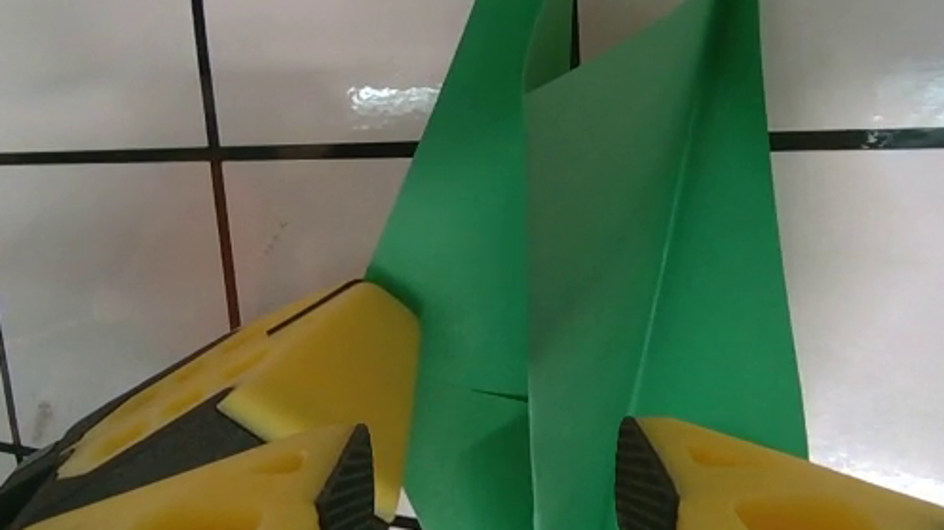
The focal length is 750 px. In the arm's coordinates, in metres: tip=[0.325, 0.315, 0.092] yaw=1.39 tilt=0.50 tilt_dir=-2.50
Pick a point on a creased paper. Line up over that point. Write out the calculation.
Creased paper: pixel (631, 213)
Going straight down, the gripper lands at: (599, 327)
Offset right in the picture ~ 0.006 m
Offset up in the picture ~ 0.022 m
Picture right, in the arm's axes = (cos(yaw), sin(yaw)) = (cos(1.39), sin(1.39)) = (0.180, 0.984)
Picture up, in the arm's axes = (-sin(yaw), cos(yaw)) = (-0.984, 0.180)
Move = offset right * picture right + offset up * picture up = 0.006 * (0.180, 0.984) + 0.022 * (-0.984, 0.180) = (-0.021, 0.010) m
Goal = tip + move = (0.325, 0.315) + (-0.021, 0.010) = (0.304, 0.325) m
Length of the move = sqrt((-0.021)**2 + 0.010**2) = 0.023 m
Already lined up (within 0.02 m)? 0.023 >= 0.02, so no
